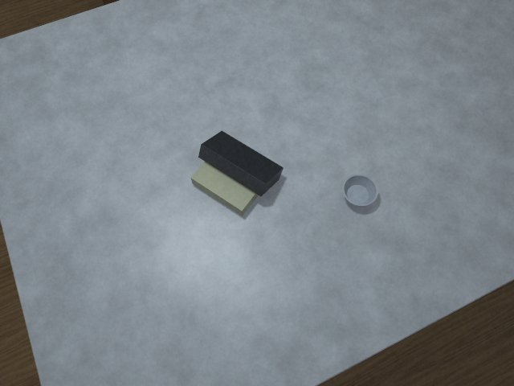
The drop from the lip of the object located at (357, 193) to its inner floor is 0.9 inches.
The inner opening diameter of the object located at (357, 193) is 2.7 inches.
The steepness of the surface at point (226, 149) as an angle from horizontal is 26°.
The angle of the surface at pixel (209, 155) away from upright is 26°.
